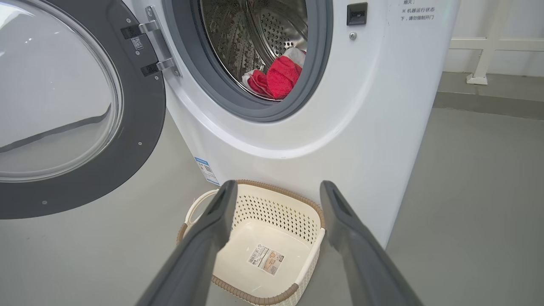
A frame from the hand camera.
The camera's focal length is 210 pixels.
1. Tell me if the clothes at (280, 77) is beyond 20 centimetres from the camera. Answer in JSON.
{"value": true}
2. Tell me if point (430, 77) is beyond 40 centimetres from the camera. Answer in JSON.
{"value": false}
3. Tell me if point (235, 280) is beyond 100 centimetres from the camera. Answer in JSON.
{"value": false}
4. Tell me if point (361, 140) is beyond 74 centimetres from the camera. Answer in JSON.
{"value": false}
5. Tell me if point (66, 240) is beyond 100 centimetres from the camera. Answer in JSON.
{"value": false}
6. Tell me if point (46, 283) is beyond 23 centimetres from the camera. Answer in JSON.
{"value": true}
